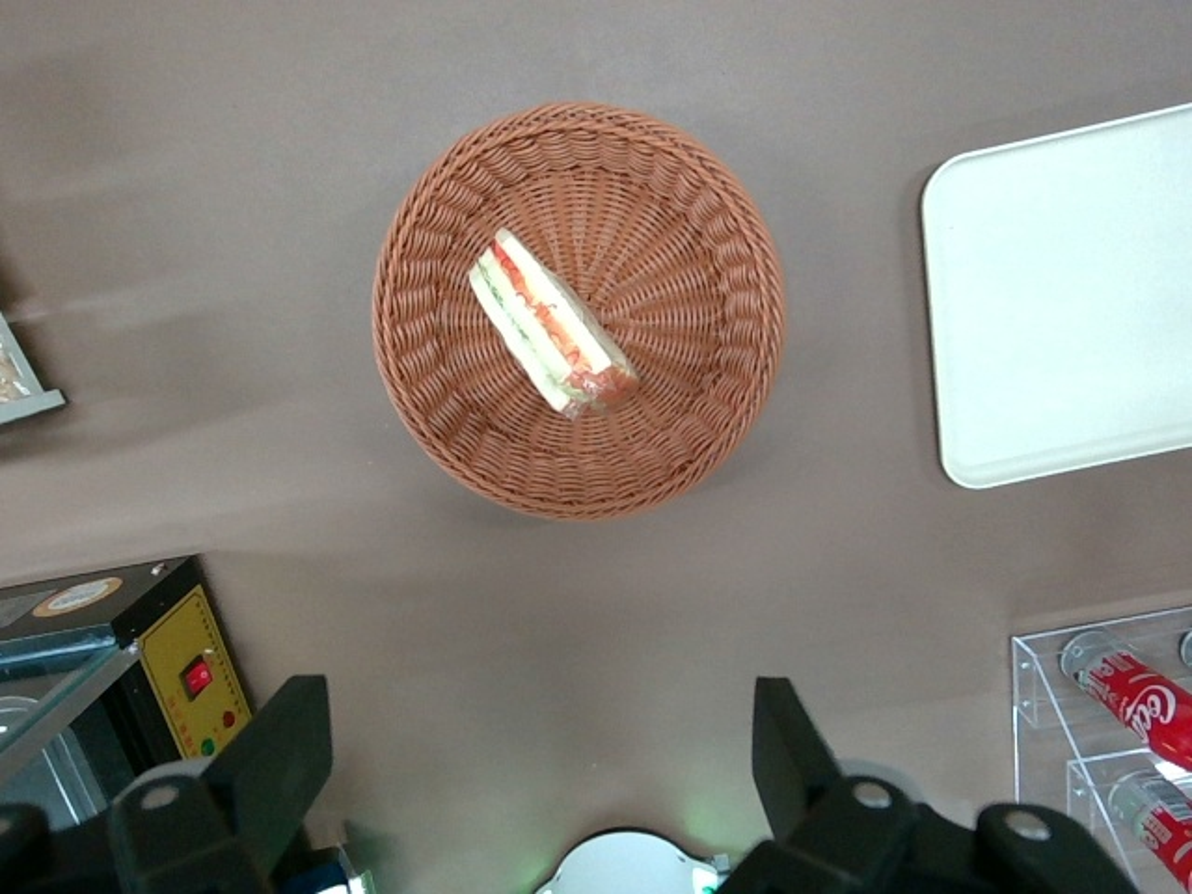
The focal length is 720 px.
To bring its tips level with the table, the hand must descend 0.43 meters.
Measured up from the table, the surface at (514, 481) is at 0.04 meters.
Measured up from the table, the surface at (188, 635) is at 0.05 meters.
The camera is 0.57 meters above the table.
